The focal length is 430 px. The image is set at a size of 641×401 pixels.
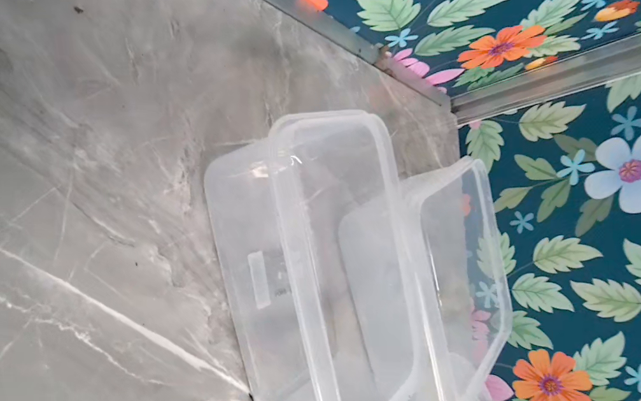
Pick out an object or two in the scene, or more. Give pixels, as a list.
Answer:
- large square tub (461, 281)
- small rectangular tub (314, 281)

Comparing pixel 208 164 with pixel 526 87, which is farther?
pixel 526 87

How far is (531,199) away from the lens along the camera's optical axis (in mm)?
639

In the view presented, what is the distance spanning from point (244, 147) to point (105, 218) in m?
0.112

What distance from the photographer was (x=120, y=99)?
0.725 ft

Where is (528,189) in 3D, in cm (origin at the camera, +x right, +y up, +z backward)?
(27.9, 0.9, -64.3)

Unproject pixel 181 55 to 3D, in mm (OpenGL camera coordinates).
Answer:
(-86, 80, -260)

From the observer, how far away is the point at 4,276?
16.1 cm

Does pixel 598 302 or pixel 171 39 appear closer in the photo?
pixel 171 39

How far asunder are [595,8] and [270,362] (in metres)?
0.475

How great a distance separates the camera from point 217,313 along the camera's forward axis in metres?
0.250

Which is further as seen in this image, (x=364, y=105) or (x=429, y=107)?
(x=429, y=107)

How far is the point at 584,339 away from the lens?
0.588m

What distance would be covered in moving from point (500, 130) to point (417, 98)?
0.203 meters

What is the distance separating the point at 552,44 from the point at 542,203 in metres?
0.188

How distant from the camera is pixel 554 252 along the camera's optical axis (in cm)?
61.8

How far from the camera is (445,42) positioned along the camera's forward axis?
519mm

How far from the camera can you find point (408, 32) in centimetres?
48.3
